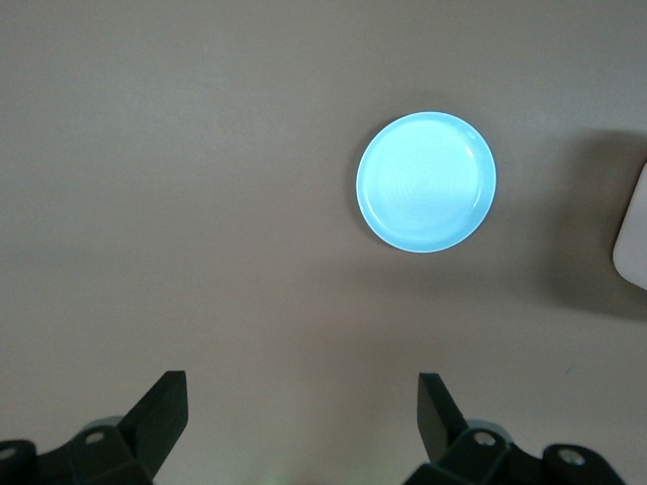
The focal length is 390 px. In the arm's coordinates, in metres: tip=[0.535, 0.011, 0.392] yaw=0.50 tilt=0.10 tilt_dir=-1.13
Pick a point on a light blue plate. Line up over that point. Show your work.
Light blue plate: at (428, 171)
Where the gripper would land: (321, 238)
Offset right in the picture ≈ 0.147 m
Offset up in the picture ≈ 0.092 m
Picture right, in the arm's axes = (cos(yaw), sin(yaw)) = (cos(0.50), sin(0.50)) = (0.878, 0.479)
Picture up, in the arm's axes = (-sin(yaw), cos(yaw)) = (-0.479, 0.878)
Move = offset right × picture right + offset up × picture up = 0.147 × (0.878, 0.479) + 0.092 × (-0.479, 0.878) = (0.085, 0.151) m
Target = tip + move = (0.535, 0.011) + (0.085, 0.151) = (0.620, 0.162) m
Distance to move = √(0.085² + 0.151²) = 0.173 m
Lined up before moving (within 0.02 m)? 0.173 ≥ 0.02, so no
